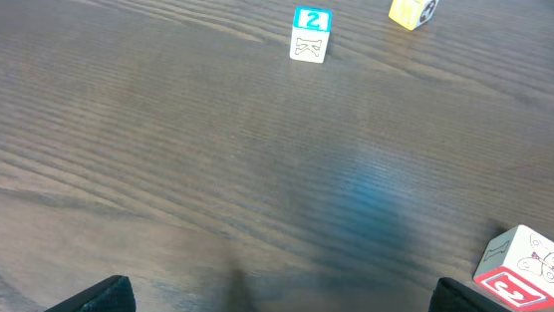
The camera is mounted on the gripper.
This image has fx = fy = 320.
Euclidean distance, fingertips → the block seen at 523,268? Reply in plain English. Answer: The straight-line distance between the gripper tips and the block seen at 523,268 is 6in.
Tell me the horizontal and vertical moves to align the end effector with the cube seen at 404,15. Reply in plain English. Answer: Relative to where the gripper currently aims, the cube seen at 404,15 lies 5in to the right and 3in up.
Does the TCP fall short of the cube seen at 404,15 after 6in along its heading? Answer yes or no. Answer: Yes.
